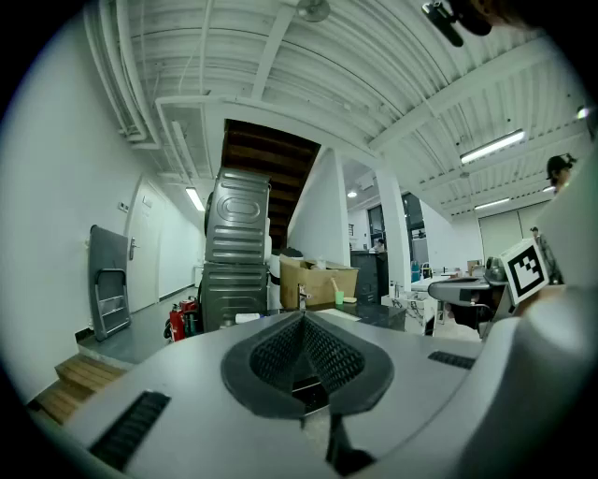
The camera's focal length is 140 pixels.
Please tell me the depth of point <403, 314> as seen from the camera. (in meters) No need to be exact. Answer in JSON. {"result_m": 0.7}
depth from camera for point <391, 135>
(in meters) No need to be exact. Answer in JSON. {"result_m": 1.4}
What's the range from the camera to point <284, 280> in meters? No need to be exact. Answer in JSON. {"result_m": 1.2}
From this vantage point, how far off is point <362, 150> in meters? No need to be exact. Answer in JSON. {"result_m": 1.6}
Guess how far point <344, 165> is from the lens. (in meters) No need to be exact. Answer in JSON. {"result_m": 3.6}
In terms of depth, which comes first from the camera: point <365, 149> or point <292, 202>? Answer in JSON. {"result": "point <365, 149>"}
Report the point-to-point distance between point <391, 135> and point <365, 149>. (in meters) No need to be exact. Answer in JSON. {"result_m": 0.4}
